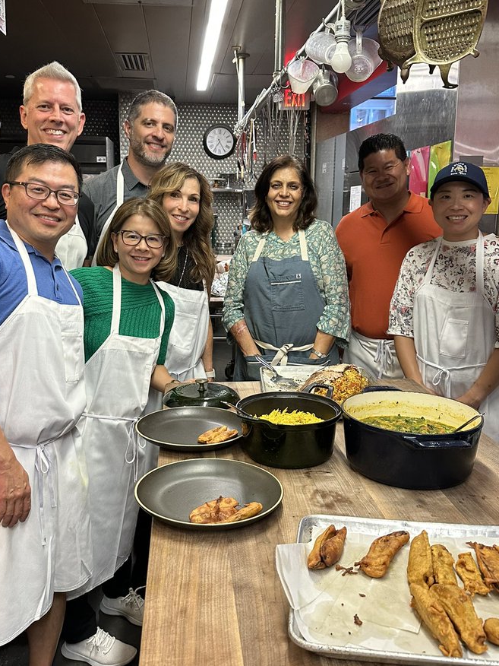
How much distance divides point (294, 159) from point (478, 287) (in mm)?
1122

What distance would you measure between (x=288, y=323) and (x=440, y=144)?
1.94m

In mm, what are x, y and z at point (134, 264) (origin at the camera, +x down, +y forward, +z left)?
(-253, 2107, 429)

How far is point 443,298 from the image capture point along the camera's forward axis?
2440 mm

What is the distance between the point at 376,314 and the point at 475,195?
0.87 metres

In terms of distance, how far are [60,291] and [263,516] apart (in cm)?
93

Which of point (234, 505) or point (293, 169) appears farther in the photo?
point (293, 169)

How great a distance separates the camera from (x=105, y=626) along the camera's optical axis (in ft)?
8.23

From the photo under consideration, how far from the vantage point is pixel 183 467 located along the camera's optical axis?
149 centimetres

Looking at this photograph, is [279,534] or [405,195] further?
[405,195]

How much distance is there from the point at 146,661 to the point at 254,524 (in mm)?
438

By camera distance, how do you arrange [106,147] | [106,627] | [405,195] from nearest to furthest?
[106,627], [405,195], [106,147]

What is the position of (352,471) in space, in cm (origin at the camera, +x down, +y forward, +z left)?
(37, 158, -28)

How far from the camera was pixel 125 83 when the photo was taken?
796 cm

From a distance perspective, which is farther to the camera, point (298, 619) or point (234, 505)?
point (234, 505)

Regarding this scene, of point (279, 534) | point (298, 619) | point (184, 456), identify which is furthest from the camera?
point (184, 456)

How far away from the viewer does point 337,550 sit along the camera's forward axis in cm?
111

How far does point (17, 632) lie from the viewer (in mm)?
1634

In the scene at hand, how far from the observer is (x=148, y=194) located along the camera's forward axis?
99.3 inches

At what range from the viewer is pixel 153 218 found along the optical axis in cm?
206

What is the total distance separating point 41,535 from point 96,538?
1.58 ft

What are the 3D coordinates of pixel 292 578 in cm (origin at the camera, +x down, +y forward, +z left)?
(43, 103, -8)

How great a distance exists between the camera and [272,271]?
2875mm
